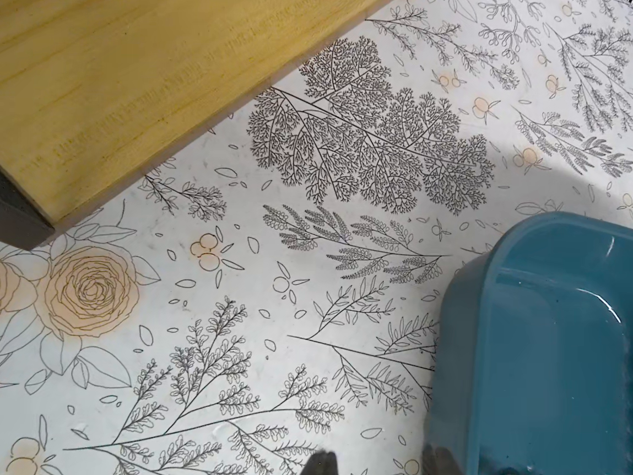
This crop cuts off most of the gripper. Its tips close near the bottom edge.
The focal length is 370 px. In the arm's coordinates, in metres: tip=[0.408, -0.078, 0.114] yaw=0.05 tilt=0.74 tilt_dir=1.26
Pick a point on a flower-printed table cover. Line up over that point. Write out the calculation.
Flower-printed table cover: at (98, 393)
Where the gripper would land: (311, 401)
Error right in the image ≈ -0.094 m
Error up in the image ≈ 0.008 m
Image right, in the arm's axes = (cos(yaw), sin(yaw)) = (cos(0.05), sin(0.05)) = (0.999, 0.050)
Image up, in the arm's axes = (-sin(yaw), cos(yaw)) = (-0.050, 0.999)
Move = error right * image right + error up * image up = -0.094 * (0.999, 0.050) + 0.008 * (-0.050, 0.999) = (-0.094, 0.003) m
Goal = tip + move = (0.408, -0.078) + (-0.094, 0.003) = (0.314, -0.075) m
Length of the move = sqrt((-0.094)^2 + 0.003^2) = 0.094 m
Lined up before the move (within 0.02 m)? 0.094 >= 0.02, so no
